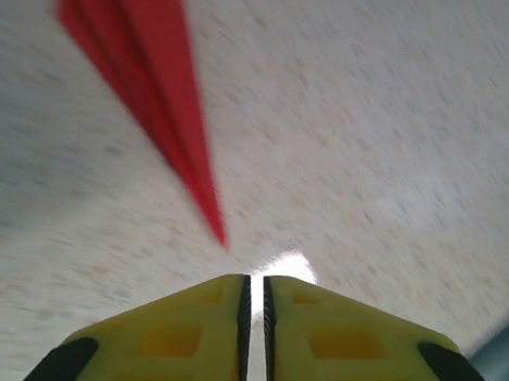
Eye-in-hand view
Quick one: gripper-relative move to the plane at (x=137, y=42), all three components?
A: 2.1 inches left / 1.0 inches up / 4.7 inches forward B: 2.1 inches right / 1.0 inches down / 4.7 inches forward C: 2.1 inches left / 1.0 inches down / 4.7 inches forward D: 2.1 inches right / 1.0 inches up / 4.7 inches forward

A

